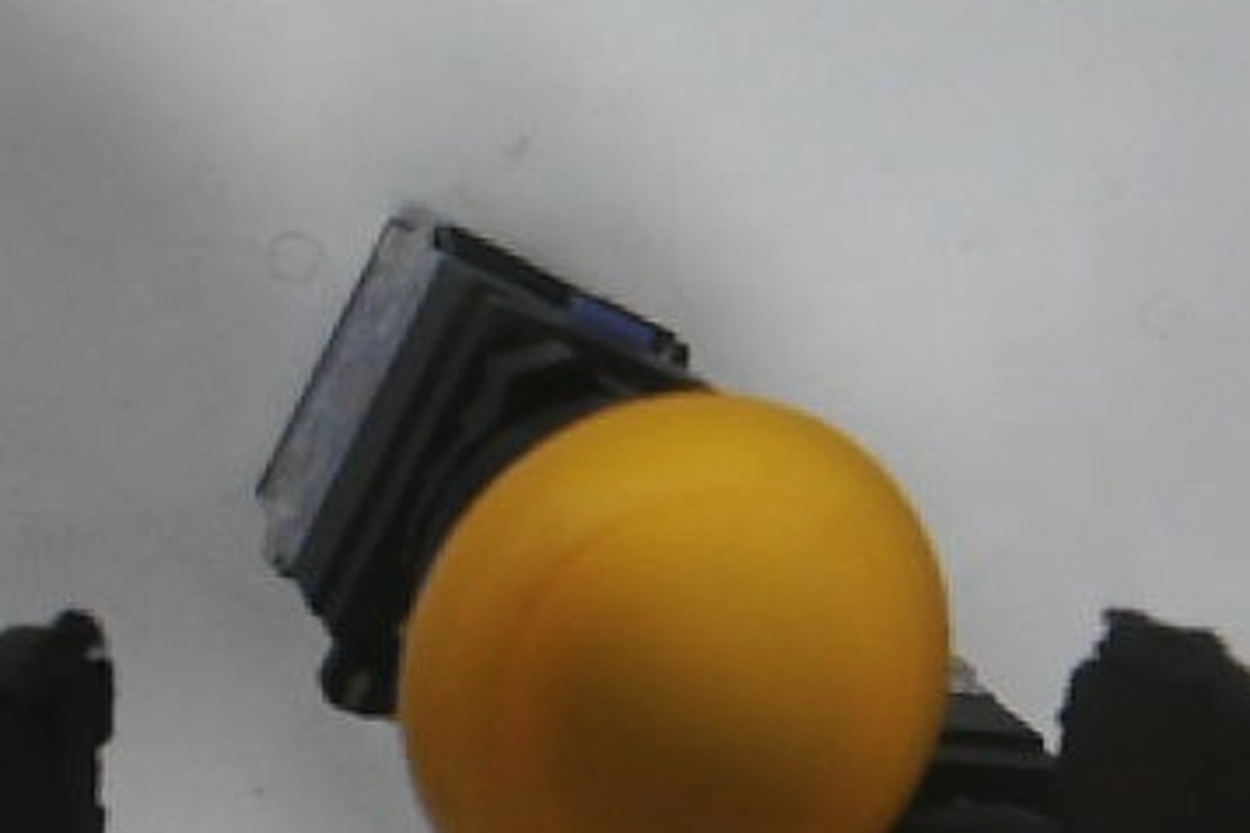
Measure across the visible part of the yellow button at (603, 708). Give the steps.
Physical size ≈ 3.8 cm
Edges: (425, 798), (929, 546)
Size in pixels = √((929 − 425)² + (798 − 546)²) = 563 px
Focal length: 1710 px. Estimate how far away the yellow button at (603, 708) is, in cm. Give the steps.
Depth = focal length × physical size ÷ size in pixels = 1710 × 3.8 ÷ 563 = 11.5 cm
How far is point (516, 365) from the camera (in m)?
0.143
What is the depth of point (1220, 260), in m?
0.213
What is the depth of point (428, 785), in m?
0.114
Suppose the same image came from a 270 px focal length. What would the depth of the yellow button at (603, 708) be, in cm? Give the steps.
Depth = focal length × physical size ÷ size in pixels = 270 × 3.8 ÷ 563 = 1.8 cm
